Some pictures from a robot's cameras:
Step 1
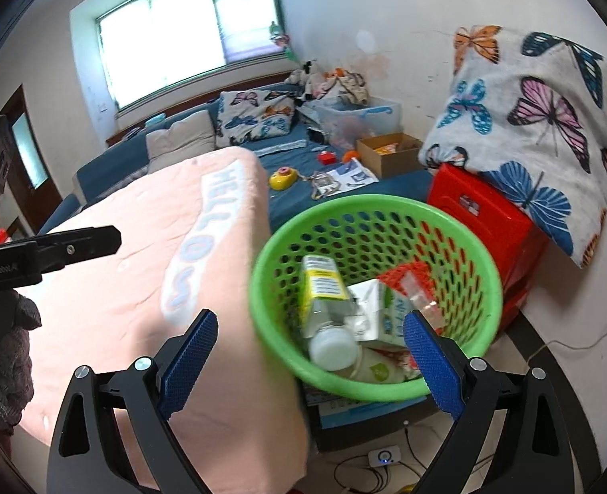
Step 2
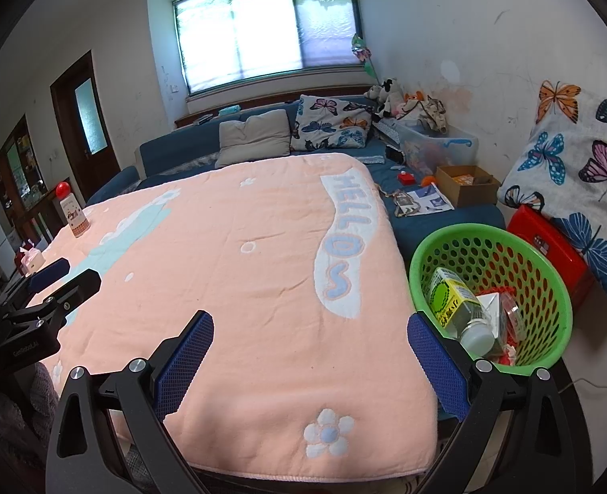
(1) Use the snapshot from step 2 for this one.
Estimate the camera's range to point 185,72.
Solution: 82 inches
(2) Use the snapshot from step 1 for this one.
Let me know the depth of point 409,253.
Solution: 14 inches
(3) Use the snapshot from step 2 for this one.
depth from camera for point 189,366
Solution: 3 inches
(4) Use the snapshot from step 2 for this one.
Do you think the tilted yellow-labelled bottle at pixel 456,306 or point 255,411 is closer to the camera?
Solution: Point 255,411
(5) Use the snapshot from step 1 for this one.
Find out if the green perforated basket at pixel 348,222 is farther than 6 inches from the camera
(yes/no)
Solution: Yes
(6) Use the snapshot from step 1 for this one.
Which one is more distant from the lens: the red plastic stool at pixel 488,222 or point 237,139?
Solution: Point 237,139
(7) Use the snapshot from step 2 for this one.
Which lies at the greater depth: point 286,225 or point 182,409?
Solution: Point 286,225
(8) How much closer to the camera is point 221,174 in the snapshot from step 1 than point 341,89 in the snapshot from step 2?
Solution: 61 inches
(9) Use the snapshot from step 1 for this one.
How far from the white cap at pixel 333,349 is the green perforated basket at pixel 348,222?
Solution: 8 inches
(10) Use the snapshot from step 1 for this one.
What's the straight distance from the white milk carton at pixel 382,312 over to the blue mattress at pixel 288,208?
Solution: 28 inches
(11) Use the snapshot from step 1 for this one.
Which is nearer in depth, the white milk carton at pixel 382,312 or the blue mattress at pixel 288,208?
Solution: The white milk carton
